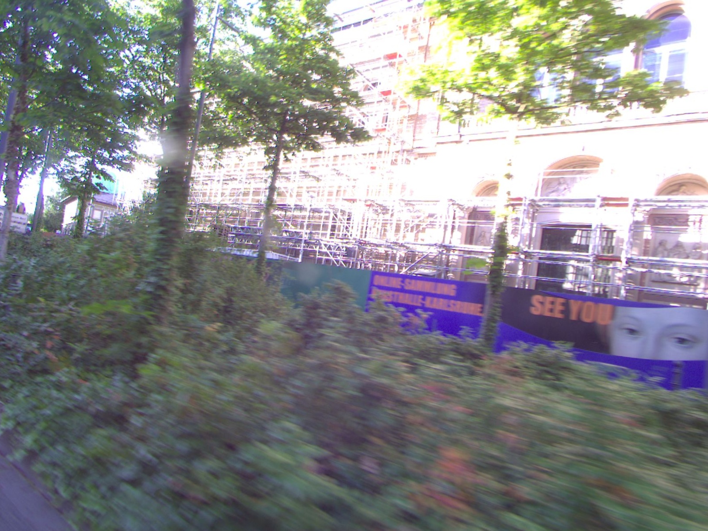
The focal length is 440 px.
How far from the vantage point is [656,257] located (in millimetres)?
16833

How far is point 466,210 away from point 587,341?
1385 centimetres

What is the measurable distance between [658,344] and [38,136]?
969 cm

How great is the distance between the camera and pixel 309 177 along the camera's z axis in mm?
28040

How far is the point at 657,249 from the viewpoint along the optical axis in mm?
16872

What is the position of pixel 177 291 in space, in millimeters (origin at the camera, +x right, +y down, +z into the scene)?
(-1612, 234, 4016)

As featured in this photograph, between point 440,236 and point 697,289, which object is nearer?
point 697,289

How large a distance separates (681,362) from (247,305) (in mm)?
6908

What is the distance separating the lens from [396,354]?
6866 millimetres

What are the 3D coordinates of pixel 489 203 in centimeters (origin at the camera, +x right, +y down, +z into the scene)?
(588, -256, 1890)

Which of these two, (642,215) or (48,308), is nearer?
(48,308)

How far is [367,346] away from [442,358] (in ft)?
4.53

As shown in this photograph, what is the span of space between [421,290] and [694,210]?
1336 centimetres

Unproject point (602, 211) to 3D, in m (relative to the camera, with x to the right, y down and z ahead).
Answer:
(8.93, -1.86, 15.64)

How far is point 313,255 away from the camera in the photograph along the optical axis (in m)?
28.6

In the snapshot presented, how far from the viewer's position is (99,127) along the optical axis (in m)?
8.11

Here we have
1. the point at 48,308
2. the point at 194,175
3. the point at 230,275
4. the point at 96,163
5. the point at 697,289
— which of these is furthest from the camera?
the point at 96,163

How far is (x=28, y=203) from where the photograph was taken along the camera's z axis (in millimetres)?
22683

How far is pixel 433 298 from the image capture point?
9541mm

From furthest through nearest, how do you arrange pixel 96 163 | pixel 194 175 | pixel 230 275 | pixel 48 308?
pixel 96 163
pixel 230 275
pixel 48 308
pixel 194 175

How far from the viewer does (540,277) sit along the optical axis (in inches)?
648

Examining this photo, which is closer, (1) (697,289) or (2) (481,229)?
(1) (697,289)

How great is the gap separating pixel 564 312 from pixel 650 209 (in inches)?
454
